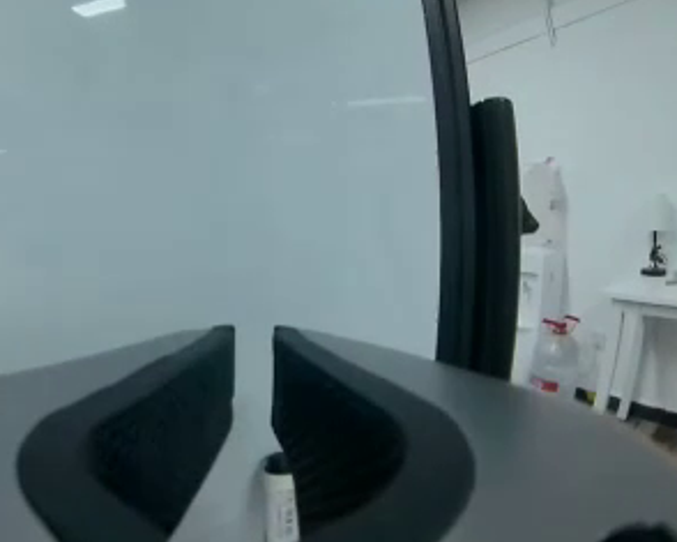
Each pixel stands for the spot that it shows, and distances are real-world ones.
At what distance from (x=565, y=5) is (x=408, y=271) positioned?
2.679 metres

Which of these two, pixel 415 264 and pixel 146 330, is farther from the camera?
pixel 415 264

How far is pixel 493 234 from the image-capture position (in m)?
0.175

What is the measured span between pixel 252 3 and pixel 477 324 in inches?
7.90

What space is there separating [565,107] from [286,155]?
2.459 m

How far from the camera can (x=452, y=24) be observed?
161 millimetres

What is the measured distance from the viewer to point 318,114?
15.4cm

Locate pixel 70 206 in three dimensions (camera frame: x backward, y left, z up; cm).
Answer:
(-13.4, 12.6, 2.3)

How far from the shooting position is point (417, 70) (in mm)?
162

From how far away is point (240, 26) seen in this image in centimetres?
13.6

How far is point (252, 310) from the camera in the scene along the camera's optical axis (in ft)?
0.536

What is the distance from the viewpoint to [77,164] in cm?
13.0

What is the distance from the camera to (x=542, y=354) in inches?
74.65

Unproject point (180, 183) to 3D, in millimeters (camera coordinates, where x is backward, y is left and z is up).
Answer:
(-145, 72, 38)

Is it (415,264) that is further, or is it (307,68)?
(415,264)

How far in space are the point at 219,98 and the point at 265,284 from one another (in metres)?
0.091
